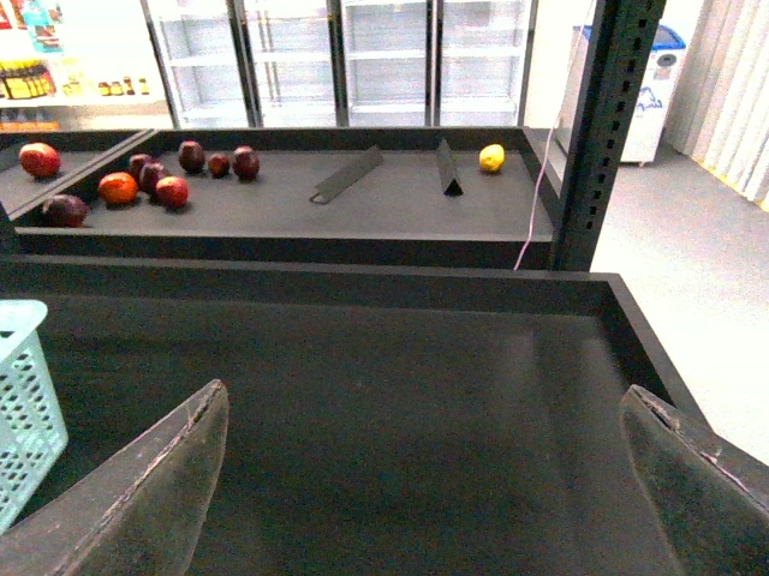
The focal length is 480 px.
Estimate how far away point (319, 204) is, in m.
1.166
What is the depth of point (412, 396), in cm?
64.8
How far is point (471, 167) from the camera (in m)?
1.351
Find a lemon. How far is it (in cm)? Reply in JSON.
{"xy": [492, 157], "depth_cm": 129.6}
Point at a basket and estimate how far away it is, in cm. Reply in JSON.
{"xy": [24, 402], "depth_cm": 49.3}
